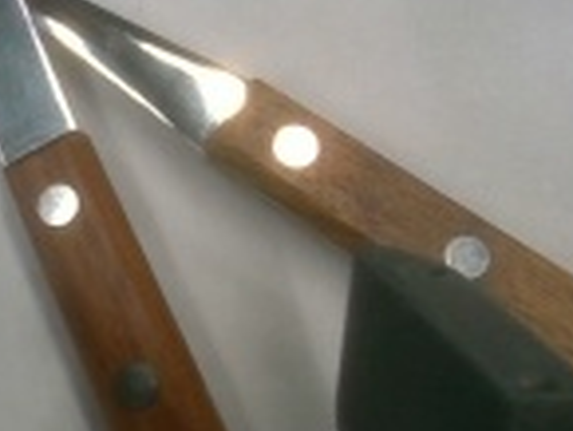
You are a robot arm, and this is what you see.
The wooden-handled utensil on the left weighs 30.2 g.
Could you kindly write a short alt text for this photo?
Close-up of two wooden-handled metal utensils on a pale surface, with a dark gripper part in front.
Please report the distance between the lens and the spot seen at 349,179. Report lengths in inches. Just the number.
4.8
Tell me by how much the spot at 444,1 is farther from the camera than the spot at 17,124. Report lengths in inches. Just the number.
0.9
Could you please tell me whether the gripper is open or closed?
Can't tell from this view
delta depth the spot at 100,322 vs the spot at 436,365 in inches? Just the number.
1.3
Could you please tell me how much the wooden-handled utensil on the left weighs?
The wooden-handled utensil on the left weighs 30.2 g.
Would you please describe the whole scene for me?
Two utensils with riveted wooden handles and shiny metal parts lie on a pale surface, angled so that they come close together near the top left. A dark, angular shape that appears to be part of the gripper covers some of the lower right. The picture is a little blurry, and the far ends of the utensils are out of view.
